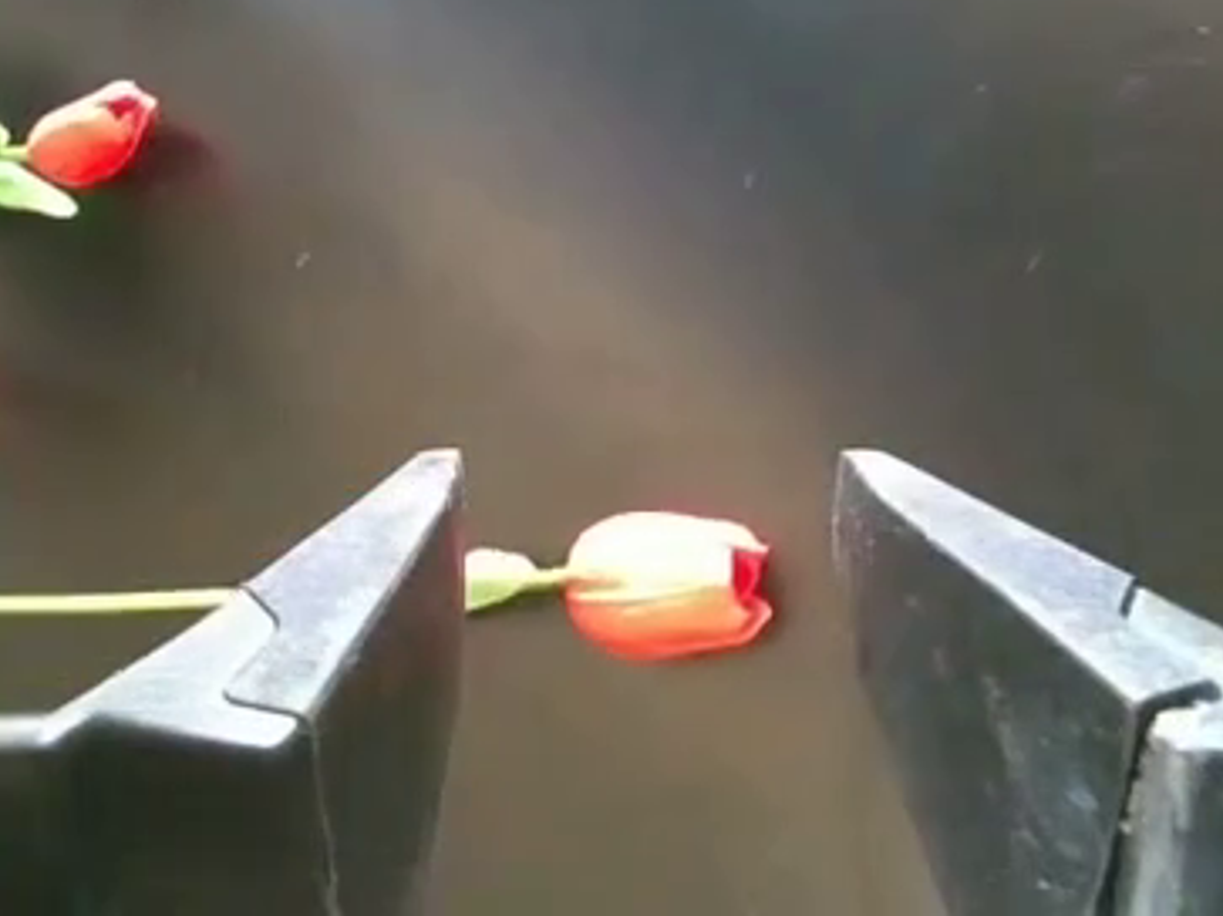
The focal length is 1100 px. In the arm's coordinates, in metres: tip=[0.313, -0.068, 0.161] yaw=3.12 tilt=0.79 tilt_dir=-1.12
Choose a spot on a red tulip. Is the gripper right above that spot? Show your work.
Red tulip: pixel (668, 601)
Spot straight below the gripper: (917, 598)
Offset right in the picture ≈ -0.052 m
Offset up in the picture ≈ -0.001 m
Picture right, in the arm's axes = (cos(yaw), sin(yaw)) = (cos(3.12), sin(3.12)) = (-1.000, 0.022)
Picture up, in the arm's axes = (-sin(yaw), cos(yaw)) = (-0.022, -1.000)
Move = offset right · picture right + offset up · picture up = -0.052 · (-1.000, 0.022) + (-0.001) · (-0.022, -1.000) = (0.052, 0.000) m
Target = tip + move = (0.313, -0.068) + (0.052, 0.000) = (0.365, -0.068) m
Distance to move = √(0.052² + 0.000²) = 0.052 m
Lined up (within 0.02 m)? 0.052 ≥ 0.02, so no
